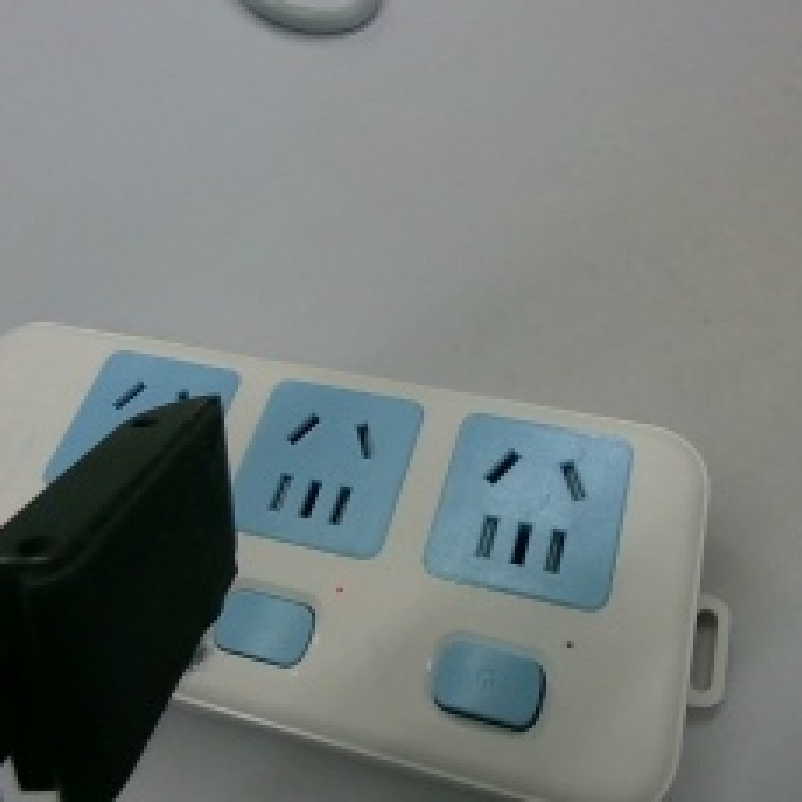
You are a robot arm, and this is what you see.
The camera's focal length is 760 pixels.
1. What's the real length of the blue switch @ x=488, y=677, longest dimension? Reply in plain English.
Taking its longest dimension, the blue switch @ x=488, y=677 measures about 1.9 centimeters.
